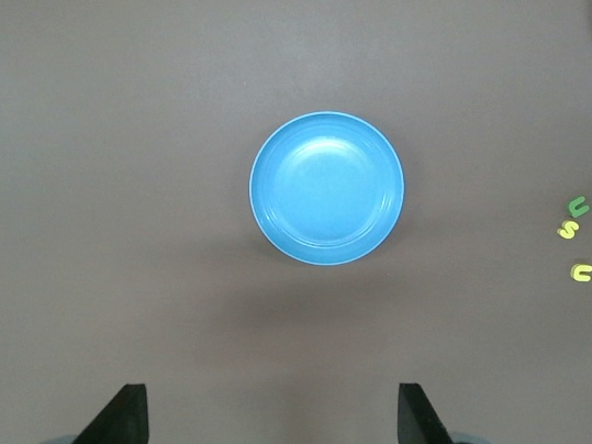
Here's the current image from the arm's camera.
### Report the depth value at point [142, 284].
Approx. 601 millimetres

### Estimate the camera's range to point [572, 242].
Approx. 575 millimetres

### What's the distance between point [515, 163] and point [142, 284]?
Approx. 535 millimetres

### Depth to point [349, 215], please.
Approx. 570 millimetres

